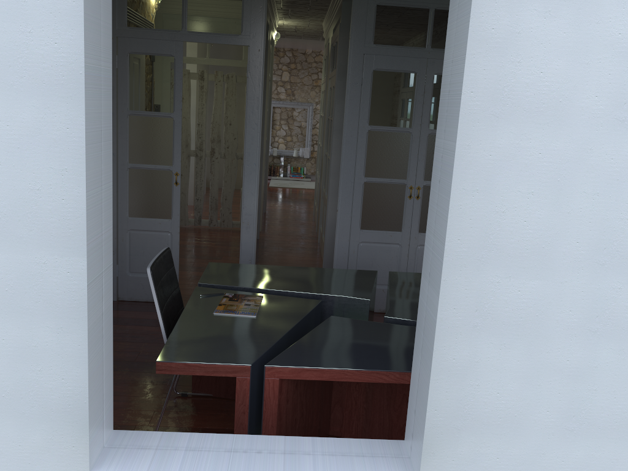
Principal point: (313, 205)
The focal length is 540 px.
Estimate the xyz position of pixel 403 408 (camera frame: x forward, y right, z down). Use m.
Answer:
(2.83, 0.47, 1.06)

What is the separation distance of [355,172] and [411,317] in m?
1.85

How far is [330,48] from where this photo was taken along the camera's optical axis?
695 centimetres

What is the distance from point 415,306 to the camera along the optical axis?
3101mm

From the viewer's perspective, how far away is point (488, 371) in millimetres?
1756

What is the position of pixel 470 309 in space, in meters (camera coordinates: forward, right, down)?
(1.71, 0.49, 0.33)

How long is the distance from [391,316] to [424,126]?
6.71ft

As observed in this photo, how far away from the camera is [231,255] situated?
6234 mm

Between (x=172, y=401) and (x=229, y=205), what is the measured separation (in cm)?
442

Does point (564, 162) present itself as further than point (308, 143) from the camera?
No

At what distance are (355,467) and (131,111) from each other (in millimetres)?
3526

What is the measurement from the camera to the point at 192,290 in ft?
16.5

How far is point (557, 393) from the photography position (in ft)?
5.84

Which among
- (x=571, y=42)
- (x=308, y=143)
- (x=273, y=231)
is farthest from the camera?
(x=308, y=143)

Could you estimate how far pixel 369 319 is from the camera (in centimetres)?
330

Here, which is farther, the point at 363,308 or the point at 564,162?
the point at 363,308

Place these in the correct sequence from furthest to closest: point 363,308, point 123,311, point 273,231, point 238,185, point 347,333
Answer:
point 238,185, point 273,231, point 123,311, point 363,308, point 347,333

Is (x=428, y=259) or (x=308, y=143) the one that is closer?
(x=428, y=259)

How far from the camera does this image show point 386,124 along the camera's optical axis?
4478 millimetres

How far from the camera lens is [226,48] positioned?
10439mm

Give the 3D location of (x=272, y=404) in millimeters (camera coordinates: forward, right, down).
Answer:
(2322, -177, 852)

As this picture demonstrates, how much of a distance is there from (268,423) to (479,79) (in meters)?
1.65

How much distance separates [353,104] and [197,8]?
4.73 ft
